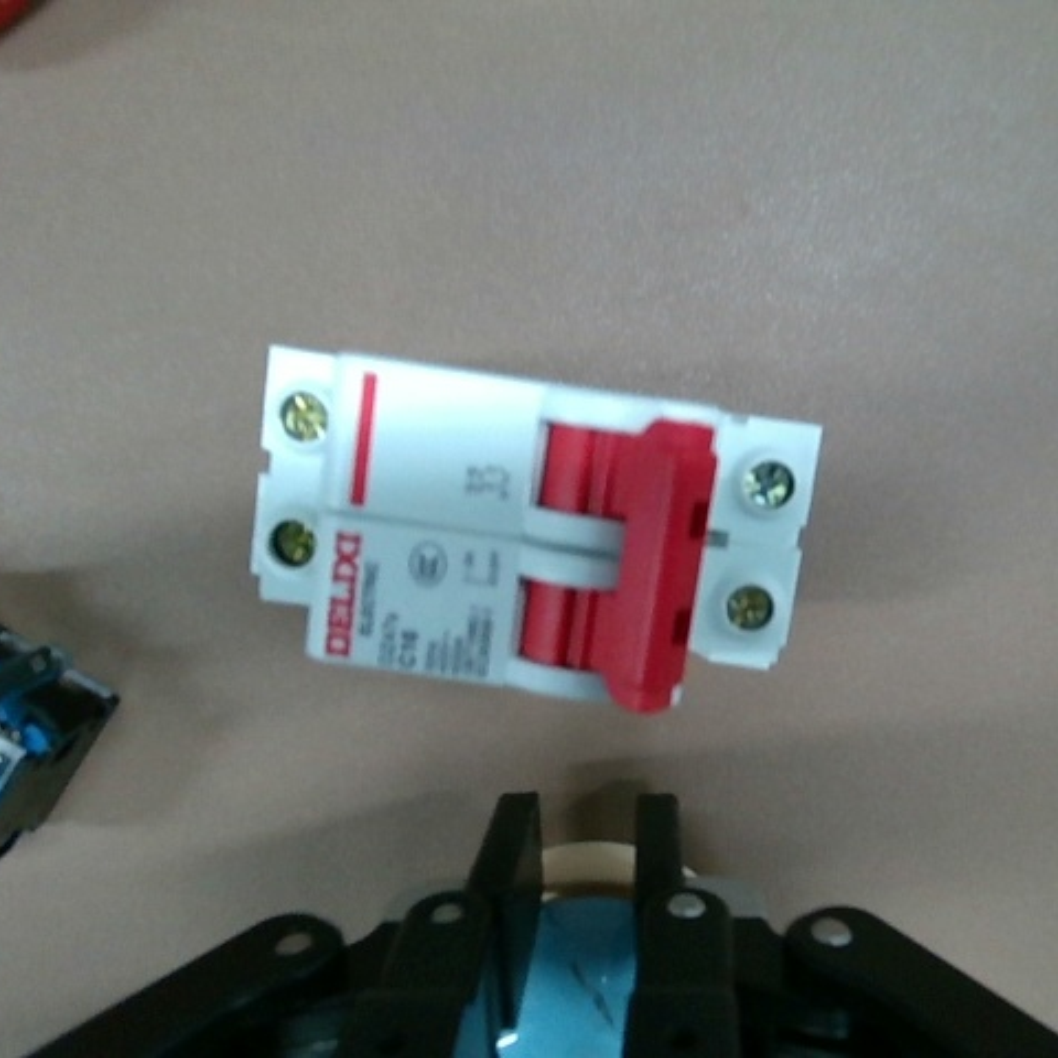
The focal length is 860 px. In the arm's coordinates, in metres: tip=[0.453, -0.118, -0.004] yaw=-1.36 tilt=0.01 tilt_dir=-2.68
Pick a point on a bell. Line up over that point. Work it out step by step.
Bell: at (583, 979)
Going straight down, the gripper lands at: (585, 843)
Gap right in the image ≈ 0.000 m
Gap up in the image ≈ -0.010 m
Image right, in the arm's axes = (cos(yaw), sin(yaw)) = (cos(-1.36), sin(-1.36)) = (0.209, -0.978)
Image up, in the arm's axes = (-sin(yaw), cos(yaw)) = (0.978, 0.209)
Move = gap right · image right + gap up · image up = 0.000 · (0.209, -0.978) + (-0.010) · (0.978, 0.209) = (-0.010, -0.002) m
New position = tip + move = (0.453, -0.118) + (-0.010, -0.002) = (0.443, -0.120) m
Length of the move = √((-0.010)² + (-0.002)²) = 0.010 m
Lined up before moving (within 0.02 m)? 0.010 < 0.02, so yes
